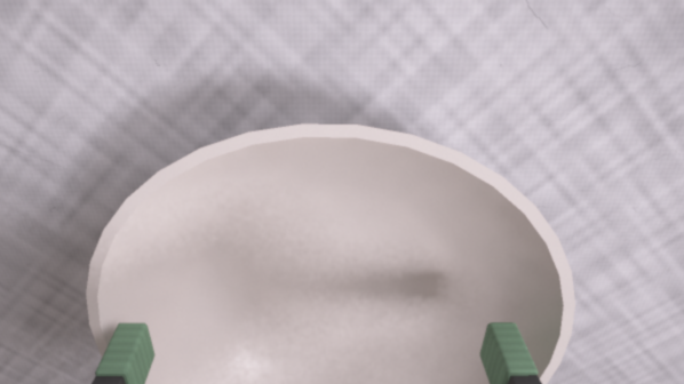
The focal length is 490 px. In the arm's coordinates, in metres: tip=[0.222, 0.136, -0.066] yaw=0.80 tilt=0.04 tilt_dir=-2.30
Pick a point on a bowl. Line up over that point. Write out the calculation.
Bowl: pixel (328, 274)
Where the gripper would land: (321, 281)
Offset right in the picture ≈ 0.003 m
Offset up in the picture ≈ 0.003 m
Picture right, in the arm's axes = (cos(yaw), sin(yaw)) = (cos(0.80), sin(0.80)) = (0.697, 0.717)
Picture up, in the arm's axes = (-sin(yaw), cos(yaw)) = (-0.717, 0.697)
Move = offset right * picture right + offset up * picture up = 0.003 * (0.697, 0.717) + 0.003 * (-0.717, 0.697) = (0.000, 0.004) m
Target = tip + move = (0.222, 0.136) + (0.000, 0.004) = (0.222, 0.140) m
Length of the move = sqrt(0.000^2 + 0.004^2) = 0.004 m
Already lined up (within 0.02 m)? 0.004 < 0.02, so yes
